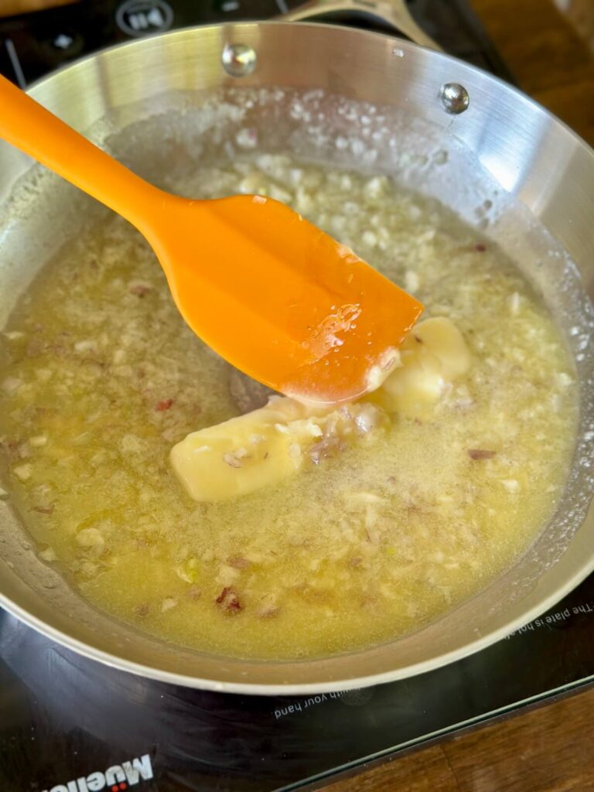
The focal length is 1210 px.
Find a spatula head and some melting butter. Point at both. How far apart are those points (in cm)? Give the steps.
Spatula head: at (279, 295), depth ≈ 44.7 cm
Melting butter: at (316, 426), depth ≈ 44.5 cm
Difference in the image plane ≈ 5.0 cm
Depth difference = 44.7 - 44.5 = 0.2 cm
Total distance = √(difference in the image plane² + depth difference²) = √(5.0² + 0.2²) = 5.0 cm
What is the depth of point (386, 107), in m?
0.52
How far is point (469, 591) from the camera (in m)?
0.42
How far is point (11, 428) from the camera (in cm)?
45.4
